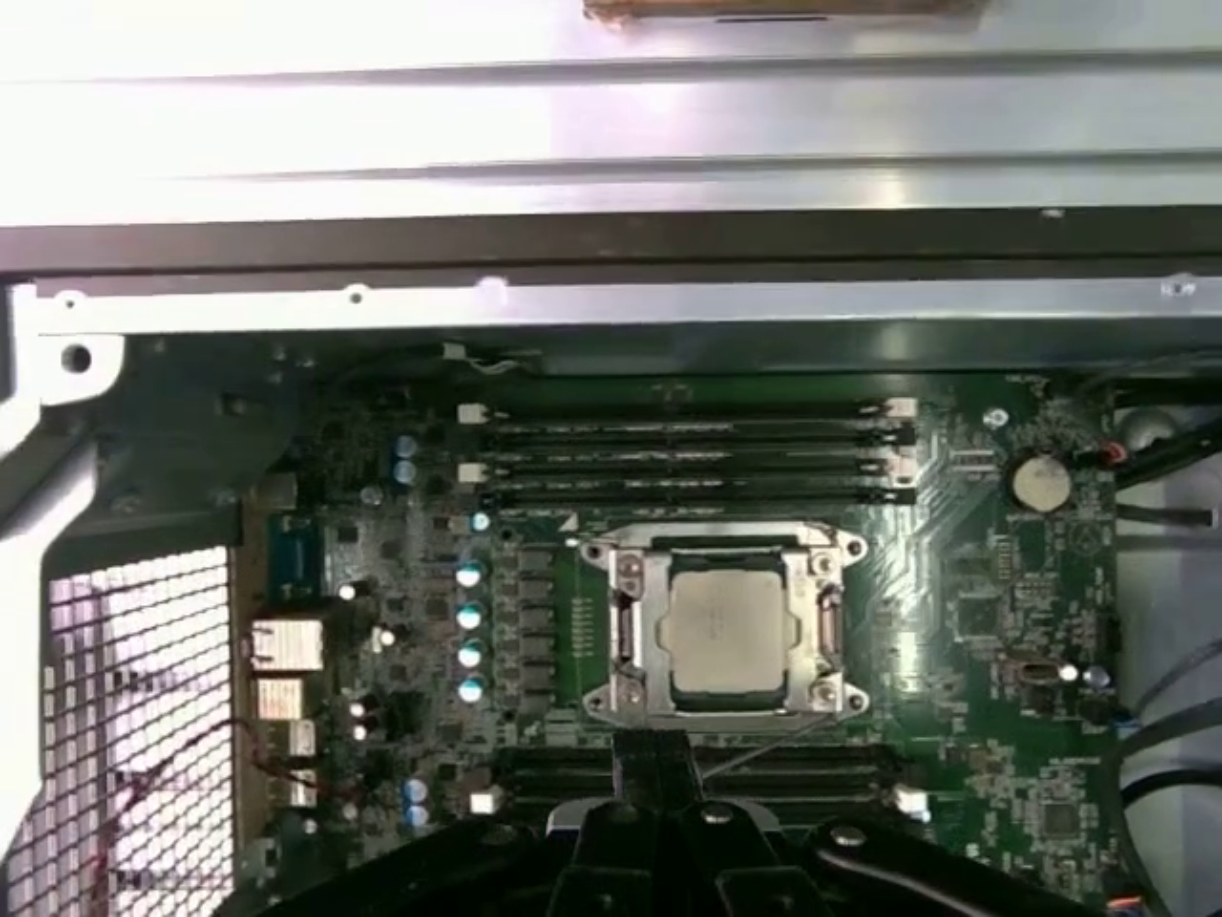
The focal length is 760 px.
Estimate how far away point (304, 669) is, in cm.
24.9
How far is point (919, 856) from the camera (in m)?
0.10
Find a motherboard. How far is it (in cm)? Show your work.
Location: (524, 564)
Edges: (254, 629), (1116, 639)
Apparent size = sqrt((1116 - 254)^2 + (639 - 629)^2) = 862 px
True size ≈ 29.9 cm
Depth = focal length * true size / apparent size = 760 * 29.9 / 862 = 26.4 cm
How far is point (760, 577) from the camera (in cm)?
26.6
